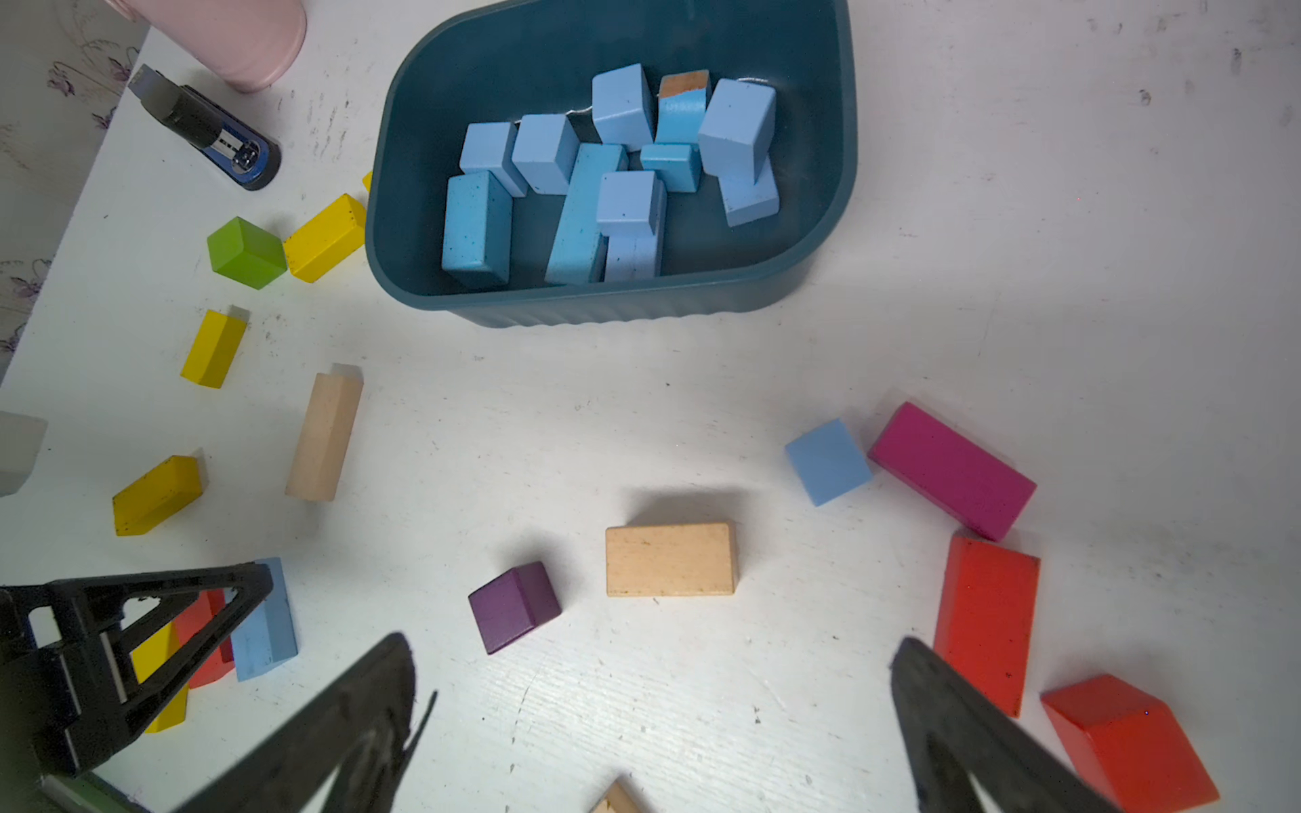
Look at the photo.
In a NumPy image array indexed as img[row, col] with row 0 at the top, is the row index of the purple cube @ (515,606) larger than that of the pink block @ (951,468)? yes
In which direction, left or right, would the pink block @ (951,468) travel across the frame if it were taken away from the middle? right
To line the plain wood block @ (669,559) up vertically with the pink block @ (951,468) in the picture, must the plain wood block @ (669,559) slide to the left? no
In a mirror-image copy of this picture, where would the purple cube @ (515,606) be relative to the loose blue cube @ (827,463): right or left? right
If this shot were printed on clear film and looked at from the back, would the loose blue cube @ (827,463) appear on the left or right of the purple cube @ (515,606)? left
